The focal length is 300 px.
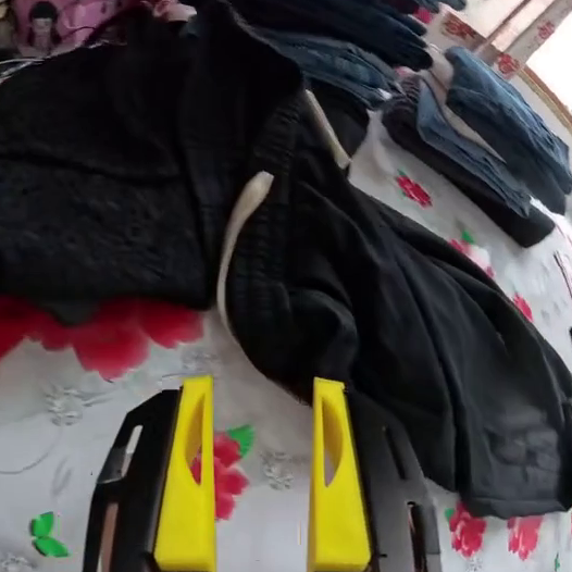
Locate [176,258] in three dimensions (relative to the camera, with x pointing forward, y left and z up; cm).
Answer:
(23.2, 8.4, 2.4)

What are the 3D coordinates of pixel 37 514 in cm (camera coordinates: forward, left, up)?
(12.9, 18.3, -14.8)

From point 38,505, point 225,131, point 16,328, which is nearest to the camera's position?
point 38,505

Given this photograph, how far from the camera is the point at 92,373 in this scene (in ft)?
0.660

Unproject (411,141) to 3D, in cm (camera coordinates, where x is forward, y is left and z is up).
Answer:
(58.8, -25.2, 30.9)

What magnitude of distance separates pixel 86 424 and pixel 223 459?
0.110 meters

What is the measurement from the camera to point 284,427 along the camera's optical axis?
23.1 cm

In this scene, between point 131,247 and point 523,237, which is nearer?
point 131,247

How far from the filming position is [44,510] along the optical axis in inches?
5.22

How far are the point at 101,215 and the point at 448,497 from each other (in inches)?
16.74

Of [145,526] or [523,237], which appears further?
[523,237]

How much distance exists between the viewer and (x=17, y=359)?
0.184 m

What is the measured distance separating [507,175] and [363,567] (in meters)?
0.725

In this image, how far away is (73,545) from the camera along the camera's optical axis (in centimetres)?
12.7

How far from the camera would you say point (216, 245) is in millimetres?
252

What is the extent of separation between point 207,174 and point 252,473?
24.8 centimetres

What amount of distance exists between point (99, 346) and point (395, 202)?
1.484ft

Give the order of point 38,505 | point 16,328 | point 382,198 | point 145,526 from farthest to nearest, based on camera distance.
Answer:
1. point 382,198
2. point 16,328
3. point 38,505
4. point 145,526

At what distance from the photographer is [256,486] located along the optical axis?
199 millimetres

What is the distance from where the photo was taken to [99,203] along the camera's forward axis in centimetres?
19.5

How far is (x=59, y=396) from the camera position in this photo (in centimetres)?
18.2

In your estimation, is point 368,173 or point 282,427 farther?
point 368,173
